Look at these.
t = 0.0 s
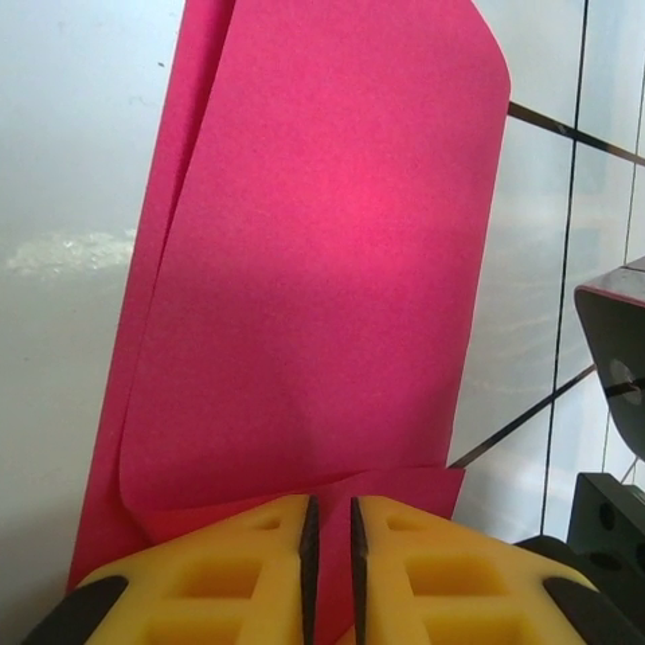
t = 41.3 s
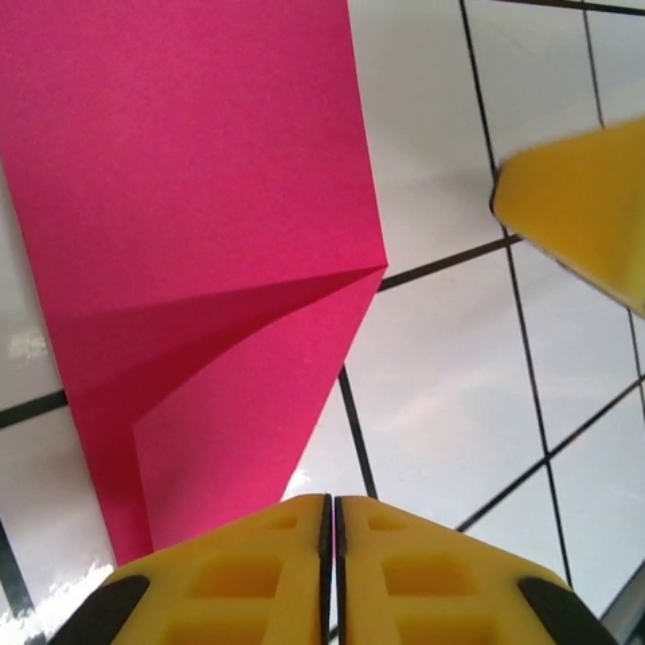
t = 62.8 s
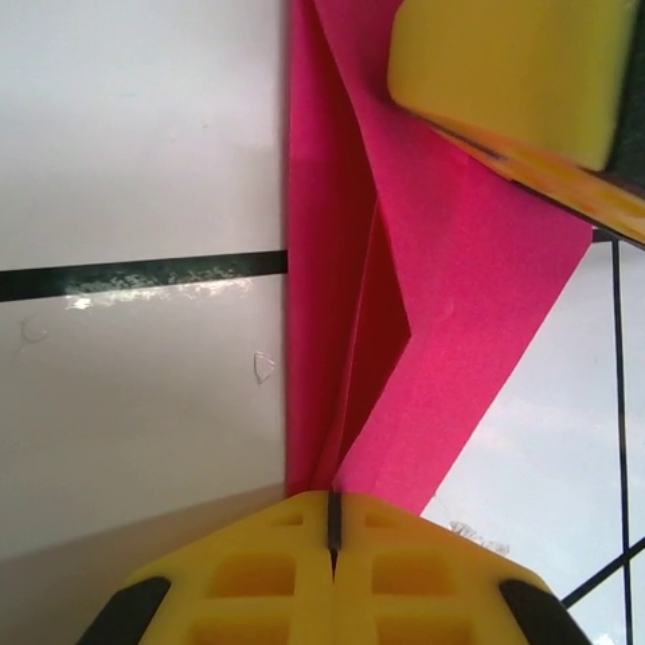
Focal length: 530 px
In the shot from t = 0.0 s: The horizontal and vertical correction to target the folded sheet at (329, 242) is 0.0 inches left and 1.7 inches up.
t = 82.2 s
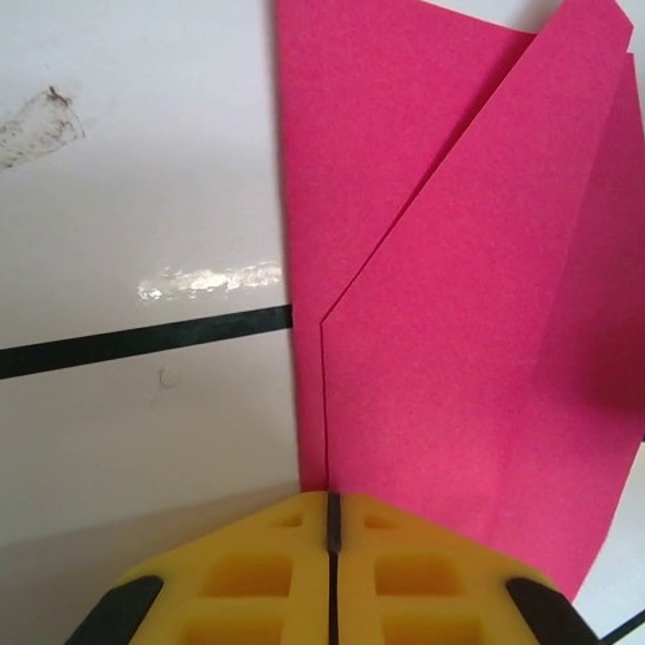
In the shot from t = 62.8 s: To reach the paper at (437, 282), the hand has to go right.
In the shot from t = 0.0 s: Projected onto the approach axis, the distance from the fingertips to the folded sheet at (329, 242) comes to 1.0 inches.
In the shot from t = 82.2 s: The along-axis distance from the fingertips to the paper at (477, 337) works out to 0.9 inches.
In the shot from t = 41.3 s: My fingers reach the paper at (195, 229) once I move 1.4 inches left, 1.3 inches up and 2.7 inches forward.
